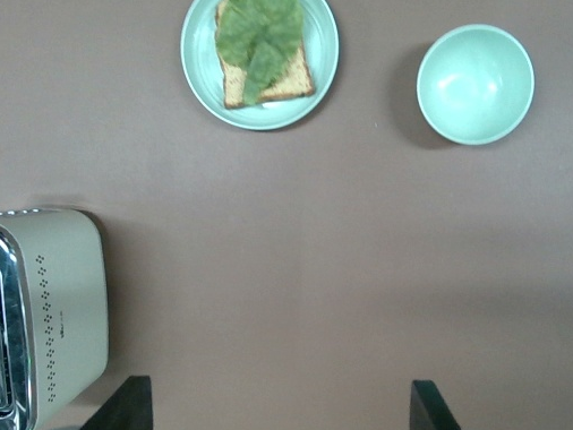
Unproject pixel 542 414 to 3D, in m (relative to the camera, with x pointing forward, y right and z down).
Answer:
(0.578, 0.360, 0.280)

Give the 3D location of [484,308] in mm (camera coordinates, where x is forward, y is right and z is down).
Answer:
(577, 269, 127)

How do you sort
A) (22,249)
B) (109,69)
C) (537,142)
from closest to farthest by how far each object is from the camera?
(22,249) < (537,142) < (109,69)

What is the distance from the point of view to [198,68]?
580 millimetres

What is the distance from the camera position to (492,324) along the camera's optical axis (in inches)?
22.73

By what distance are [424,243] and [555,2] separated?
342 millimetres

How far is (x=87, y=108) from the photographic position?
0.61 m

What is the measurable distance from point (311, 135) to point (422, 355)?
0.34 metres

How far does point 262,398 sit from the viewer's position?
2.031ft

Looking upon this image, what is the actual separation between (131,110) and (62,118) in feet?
0.32

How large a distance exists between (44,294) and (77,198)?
0.18m

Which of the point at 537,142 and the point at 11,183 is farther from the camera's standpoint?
the point at 11,183

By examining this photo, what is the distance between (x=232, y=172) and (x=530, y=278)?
1.398ft

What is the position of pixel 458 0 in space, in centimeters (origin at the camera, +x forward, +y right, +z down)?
(55.3, 21.7, -27.0)

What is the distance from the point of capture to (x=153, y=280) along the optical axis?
0.62m

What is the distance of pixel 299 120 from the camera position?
58.6cm

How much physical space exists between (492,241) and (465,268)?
0.163 ft

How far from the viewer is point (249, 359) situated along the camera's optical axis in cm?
61.7

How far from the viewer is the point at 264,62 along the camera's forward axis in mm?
545

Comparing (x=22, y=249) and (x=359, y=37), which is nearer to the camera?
(x=22, y=249)

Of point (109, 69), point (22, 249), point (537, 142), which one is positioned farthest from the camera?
point (109, 69)

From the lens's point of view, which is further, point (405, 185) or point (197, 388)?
point (197, 388)

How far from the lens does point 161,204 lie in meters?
0.61
